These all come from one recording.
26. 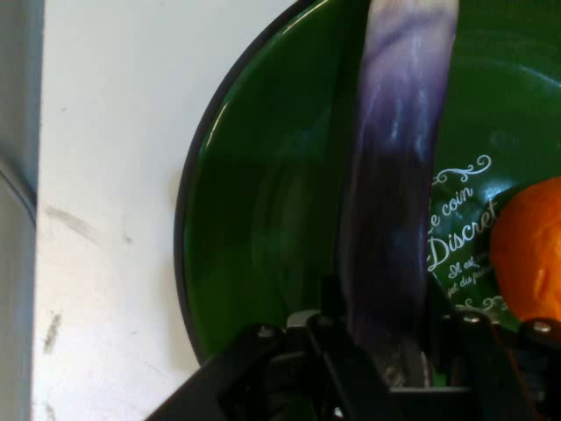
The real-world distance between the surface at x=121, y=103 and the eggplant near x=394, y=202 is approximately 14 centimeters.
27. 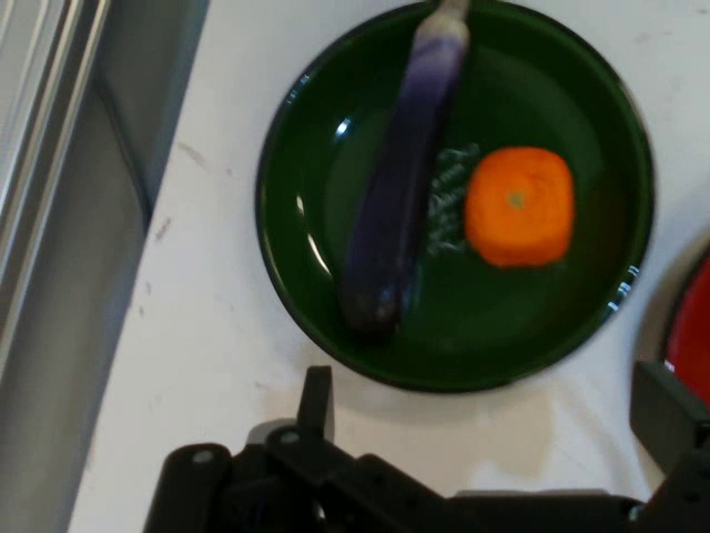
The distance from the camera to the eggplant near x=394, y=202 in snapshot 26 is 17 centimeters.
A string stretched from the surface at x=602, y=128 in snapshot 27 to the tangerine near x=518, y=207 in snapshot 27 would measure 7 centimeters.
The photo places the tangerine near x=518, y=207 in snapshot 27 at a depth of 34 centimeters.
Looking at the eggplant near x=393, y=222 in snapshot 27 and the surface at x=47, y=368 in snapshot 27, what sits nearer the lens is the eggplant near x=393, y=222 in snapshot 27.
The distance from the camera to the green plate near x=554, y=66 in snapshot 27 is 38 centimeters.
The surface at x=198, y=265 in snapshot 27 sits 44 centimeters from the camera.
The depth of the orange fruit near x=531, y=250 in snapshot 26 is 18 centimeters.
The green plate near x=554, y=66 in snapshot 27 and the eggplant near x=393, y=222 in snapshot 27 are 13 centimeters apart.
